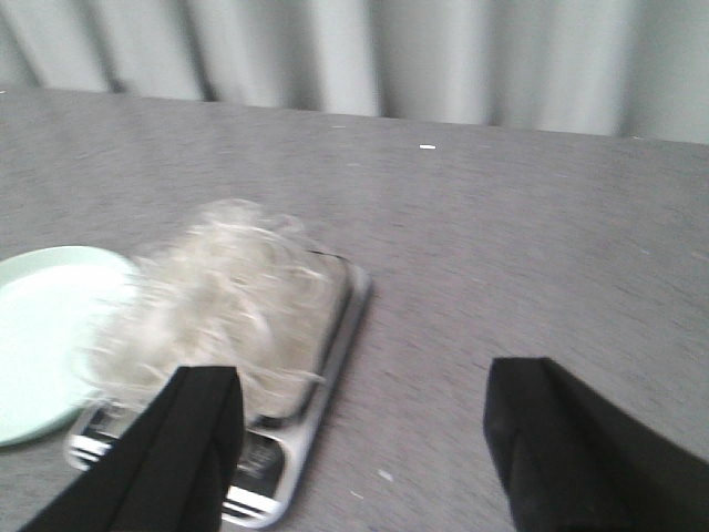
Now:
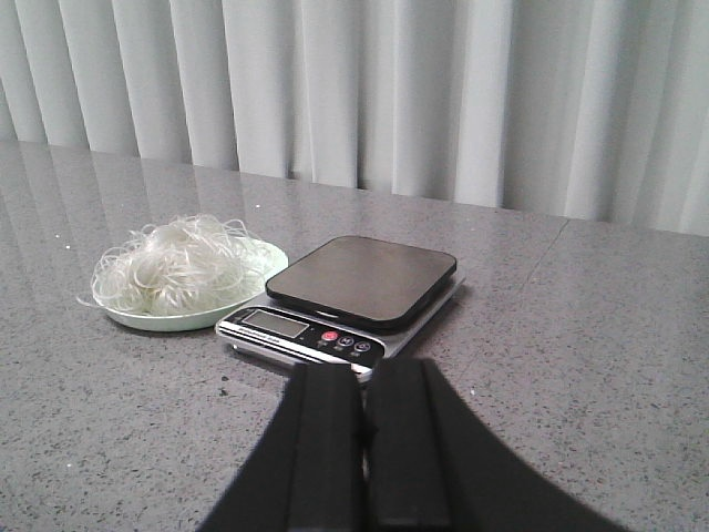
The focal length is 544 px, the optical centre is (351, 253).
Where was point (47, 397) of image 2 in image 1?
out of view
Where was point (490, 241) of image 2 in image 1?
[375, 183]
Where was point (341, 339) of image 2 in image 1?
hidden
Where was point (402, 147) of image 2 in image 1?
[249, 50]
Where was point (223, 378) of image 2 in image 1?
hidden
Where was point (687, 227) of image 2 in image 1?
[584, 126]
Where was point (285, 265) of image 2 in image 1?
[129, 294]
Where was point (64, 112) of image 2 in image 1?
out of view
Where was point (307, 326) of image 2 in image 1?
hidden
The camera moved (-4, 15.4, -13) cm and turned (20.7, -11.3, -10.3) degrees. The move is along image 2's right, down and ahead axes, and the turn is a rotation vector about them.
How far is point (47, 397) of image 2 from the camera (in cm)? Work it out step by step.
Same point in image 1: out of view, so can't triangulate
Depth ≈ 39.9 cm
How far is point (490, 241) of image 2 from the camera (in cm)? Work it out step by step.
Same point in image 1: (375, 183)
Lens distortion: small
Corrected for the turn = (375, 183) rotated by (-20.7, 11.3, 10.3) degrees = (482, 399)
Shift in y = 399 − 241 = 158 px
Pixels from centre = 399 − 253 = 146 px
Depth = (focal length × move down − pixels from centre × move ahead) / shift = (544 × 15.4 − 146 × (-13)) / 158 = (8377.6 − (-1898)) / 158 = 10275.6 / 158 = 65.0 cm
